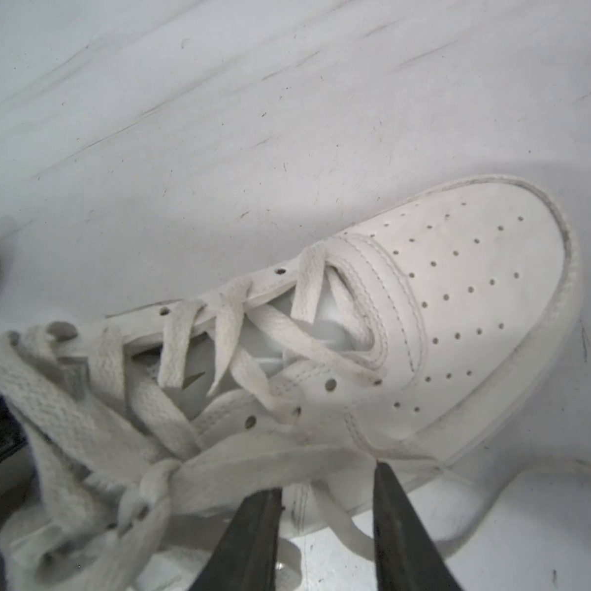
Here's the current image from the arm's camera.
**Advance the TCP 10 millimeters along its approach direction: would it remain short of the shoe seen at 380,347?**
Yep

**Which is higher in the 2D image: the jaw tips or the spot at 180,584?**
The jaw tips

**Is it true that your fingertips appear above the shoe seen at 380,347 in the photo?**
Nope

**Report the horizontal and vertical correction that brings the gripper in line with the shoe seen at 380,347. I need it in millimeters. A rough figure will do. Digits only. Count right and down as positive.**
(+18, -24)

